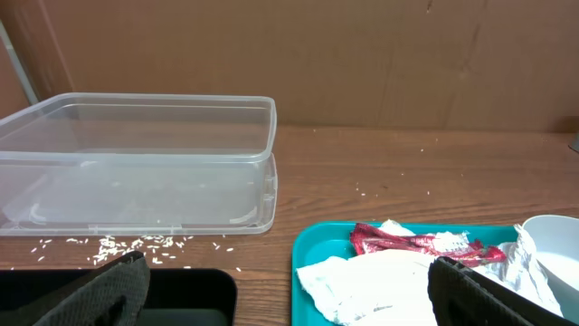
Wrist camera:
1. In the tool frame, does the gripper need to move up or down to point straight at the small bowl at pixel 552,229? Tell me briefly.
You'd move down.
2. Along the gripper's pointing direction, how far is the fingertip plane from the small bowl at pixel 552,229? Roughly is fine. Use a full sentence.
The remaining forward travel before the fingers are even with the small bowl at pixel 552,229 is 176 mm.
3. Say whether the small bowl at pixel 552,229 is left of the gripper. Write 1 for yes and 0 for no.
0
